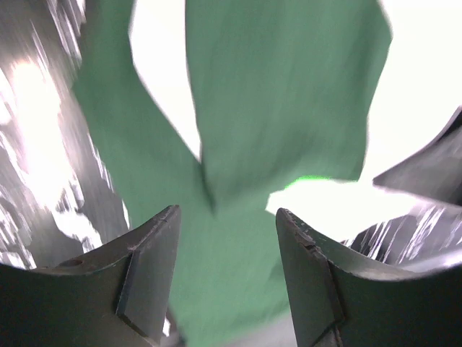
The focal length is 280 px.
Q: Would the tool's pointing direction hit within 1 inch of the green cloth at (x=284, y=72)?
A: No
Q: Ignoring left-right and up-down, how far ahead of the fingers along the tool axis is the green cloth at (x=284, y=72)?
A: 6.2 inches
